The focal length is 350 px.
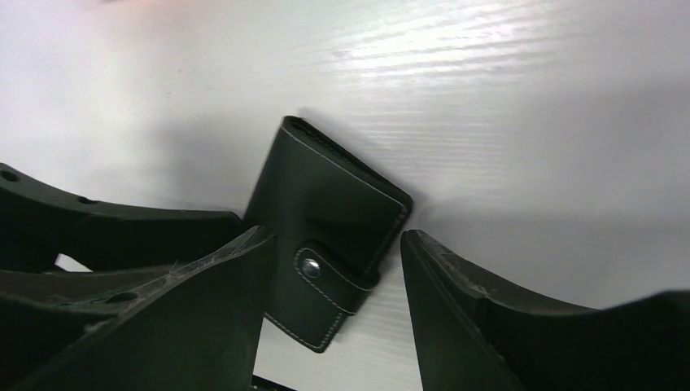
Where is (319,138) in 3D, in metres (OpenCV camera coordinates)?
(-0.011, -0.027, 0.171)

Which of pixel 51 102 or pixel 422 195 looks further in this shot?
pixel 51 102

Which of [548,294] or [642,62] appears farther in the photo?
[548,294]

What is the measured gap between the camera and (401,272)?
0.570 ft

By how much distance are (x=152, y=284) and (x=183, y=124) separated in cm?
16.2

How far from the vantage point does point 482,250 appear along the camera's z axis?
0.153 m

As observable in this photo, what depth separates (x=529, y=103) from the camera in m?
0.131

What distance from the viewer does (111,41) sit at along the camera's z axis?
232 millimetres

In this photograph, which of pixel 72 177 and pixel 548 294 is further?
pixel 72 177

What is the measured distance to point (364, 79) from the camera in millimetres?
159

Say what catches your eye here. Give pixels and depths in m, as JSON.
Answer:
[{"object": "snapped-shut card holder", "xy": [325, 213], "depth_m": 0.162}]

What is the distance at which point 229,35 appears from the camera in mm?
187

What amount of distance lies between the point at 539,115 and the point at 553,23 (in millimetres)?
32

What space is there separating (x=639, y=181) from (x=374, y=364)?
5.94 inches

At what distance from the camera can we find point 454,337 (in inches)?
3.24

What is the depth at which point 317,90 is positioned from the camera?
0.171 meters

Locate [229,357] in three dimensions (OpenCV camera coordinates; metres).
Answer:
(-0.030, 0.044, 0.094)

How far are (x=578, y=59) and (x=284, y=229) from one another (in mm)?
139
